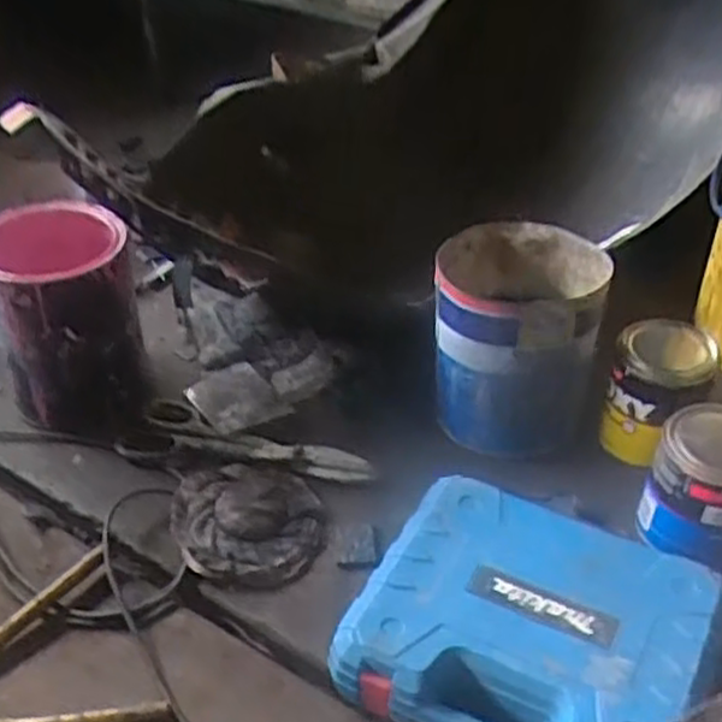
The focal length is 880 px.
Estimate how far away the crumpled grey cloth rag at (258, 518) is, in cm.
89.2
